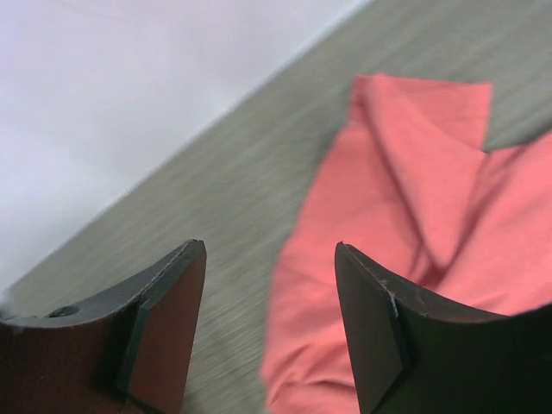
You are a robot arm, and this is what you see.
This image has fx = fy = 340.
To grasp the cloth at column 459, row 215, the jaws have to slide right.
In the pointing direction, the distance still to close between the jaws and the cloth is 5.0 centimetres.
